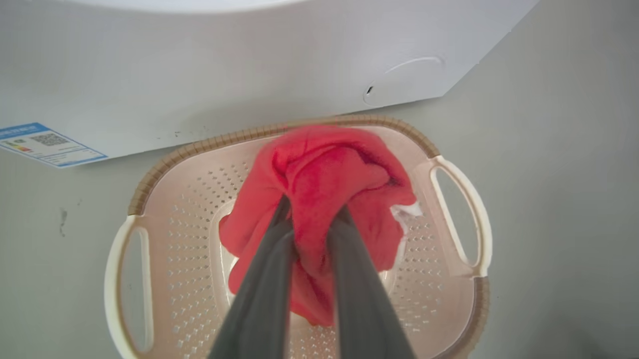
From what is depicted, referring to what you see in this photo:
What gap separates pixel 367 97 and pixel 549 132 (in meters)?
0.390

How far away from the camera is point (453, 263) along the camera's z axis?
0.243 metres

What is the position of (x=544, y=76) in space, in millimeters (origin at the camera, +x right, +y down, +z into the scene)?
(483, -209, 504)

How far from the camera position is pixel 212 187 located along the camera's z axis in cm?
29.9

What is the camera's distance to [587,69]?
52.3 cm

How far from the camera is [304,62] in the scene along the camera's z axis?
0.255 meters

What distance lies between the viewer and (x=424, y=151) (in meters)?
0.257

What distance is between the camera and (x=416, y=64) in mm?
307

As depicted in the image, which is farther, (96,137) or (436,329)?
(96,137)

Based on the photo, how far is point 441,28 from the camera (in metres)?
0.253

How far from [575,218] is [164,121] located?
0.662 meters

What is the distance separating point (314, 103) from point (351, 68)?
0.075m

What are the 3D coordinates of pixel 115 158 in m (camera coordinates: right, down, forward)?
(-0.315, -0.025, 0.373)

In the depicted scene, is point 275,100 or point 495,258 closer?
point 275,100

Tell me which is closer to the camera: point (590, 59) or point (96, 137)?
point (96, 137)

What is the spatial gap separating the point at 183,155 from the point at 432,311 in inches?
11.60

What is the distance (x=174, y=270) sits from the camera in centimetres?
25.8
